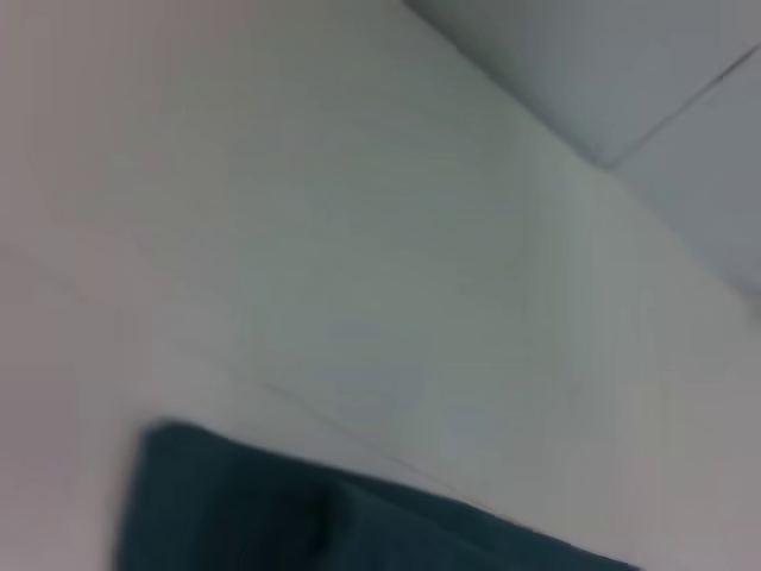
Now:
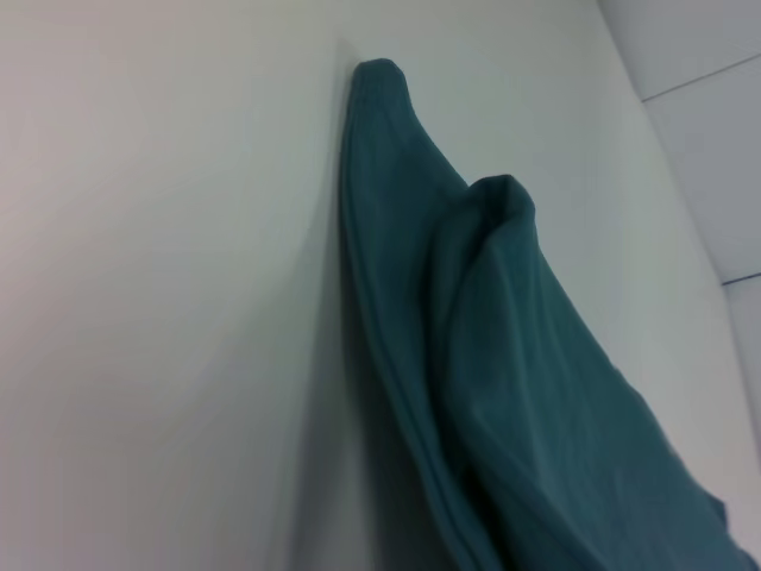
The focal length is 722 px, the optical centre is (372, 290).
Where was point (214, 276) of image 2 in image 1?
out of view
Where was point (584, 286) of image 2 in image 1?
[529, 467]
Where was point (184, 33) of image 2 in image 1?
out of view
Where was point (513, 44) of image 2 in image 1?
[378, 235]
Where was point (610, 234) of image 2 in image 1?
[565, 369]
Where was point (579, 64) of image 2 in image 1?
[489, 190]
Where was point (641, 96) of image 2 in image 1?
[592, 166]
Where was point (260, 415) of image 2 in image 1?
out of view
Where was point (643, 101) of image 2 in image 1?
[596, 170]
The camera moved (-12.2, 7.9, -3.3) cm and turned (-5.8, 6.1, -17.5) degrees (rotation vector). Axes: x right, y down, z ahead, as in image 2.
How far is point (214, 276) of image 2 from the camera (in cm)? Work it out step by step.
In image 1: out of view, so can't triangulate
Depth by eye ≈ 18.5 cm
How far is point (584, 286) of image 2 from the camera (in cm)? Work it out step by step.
In image 1: (529, 467)
Lens distortion: small
With the camera's turn undone = (529, 467) rotated by (5.8, -6.1, 17.5) degrees = (401, 416)
Shift in x = 401 - 584 = -183 px
Pixels from centre = 401 - 372 = 29 px
Depth = (focal length · move right - pixels from centre · move ahead) / shift = (722 · (-12.2) - 29 · (-3.3)) / (-183) = (-8808.4 - (-95.7)) / (-183) = -8712.7 / (-183) = 47.6 cm
